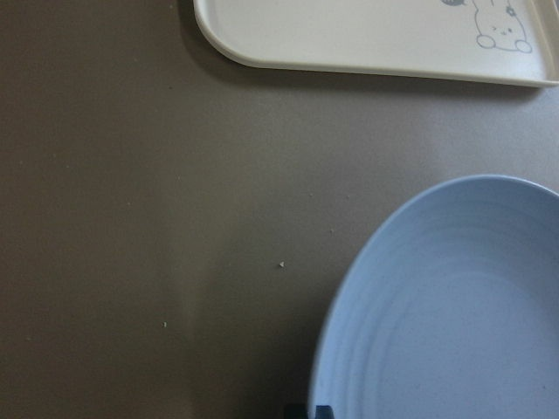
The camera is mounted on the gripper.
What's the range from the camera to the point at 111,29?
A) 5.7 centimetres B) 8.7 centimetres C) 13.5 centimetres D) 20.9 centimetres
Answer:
D
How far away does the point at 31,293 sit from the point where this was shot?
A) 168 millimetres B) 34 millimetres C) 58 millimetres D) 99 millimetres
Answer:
A
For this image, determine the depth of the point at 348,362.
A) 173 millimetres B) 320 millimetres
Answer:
A
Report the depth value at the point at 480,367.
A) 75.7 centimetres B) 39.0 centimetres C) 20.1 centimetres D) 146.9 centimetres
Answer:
C
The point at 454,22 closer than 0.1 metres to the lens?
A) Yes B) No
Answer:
B
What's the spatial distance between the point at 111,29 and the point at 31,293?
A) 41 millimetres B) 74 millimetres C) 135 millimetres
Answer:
C
